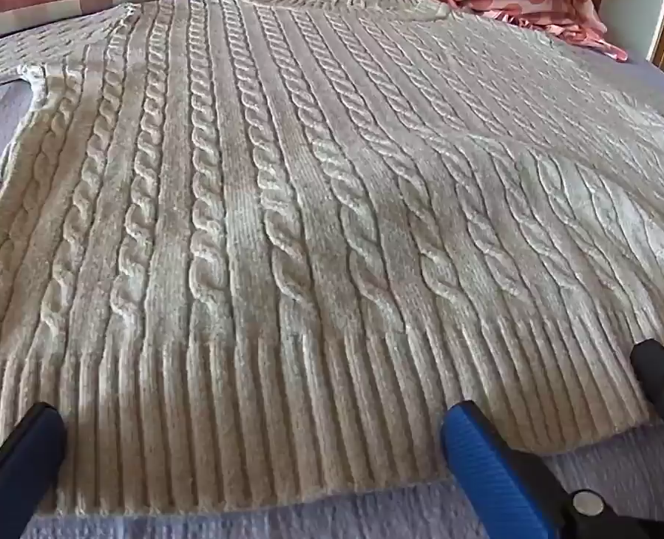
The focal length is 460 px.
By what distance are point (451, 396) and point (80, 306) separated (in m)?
0.111

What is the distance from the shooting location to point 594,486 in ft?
0.354

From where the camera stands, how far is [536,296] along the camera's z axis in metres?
0.148

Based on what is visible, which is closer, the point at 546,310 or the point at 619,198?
the point at 546,310

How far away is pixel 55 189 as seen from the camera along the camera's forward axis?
15.7 centimetres

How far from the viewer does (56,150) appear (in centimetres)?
17.2

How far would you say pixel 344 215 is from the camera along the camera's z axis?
0.154 m

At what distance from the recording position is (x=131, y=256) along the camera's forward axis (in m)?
0.137

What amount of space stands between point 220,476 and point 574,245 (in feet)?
0.520

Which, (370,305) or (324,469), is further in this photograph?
(370,305)

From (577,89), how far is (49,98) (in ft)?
1.268

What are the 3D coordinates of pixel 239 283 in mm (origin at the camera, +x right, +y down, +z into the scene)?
(-26, 4, 129)

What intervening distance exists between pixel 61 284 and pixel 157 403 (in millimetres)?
55

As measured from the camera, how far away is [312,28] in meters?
0.321

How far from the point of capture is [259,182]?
17.0cm

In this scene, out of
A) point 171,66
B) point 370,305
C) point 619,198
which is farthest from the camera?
point 171,66

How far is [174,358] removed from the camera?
11.3 centimetres

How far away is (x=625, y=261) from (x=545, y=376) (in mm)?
84

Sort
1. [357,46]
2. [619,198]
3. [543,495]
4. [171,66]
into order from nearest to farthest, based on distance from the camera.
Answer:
[543,495] → [619,198] → [171,66] → [357,46]

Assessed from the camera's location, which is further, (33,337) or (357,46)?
(357,46)

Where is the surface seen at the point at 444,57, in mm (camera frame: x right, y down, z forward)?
(89, -157, 308)

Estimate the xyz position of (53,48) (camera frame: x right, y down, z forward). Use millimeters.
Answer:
(-207, -177, 274)

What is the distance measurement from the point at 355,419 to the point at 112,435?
61 mm
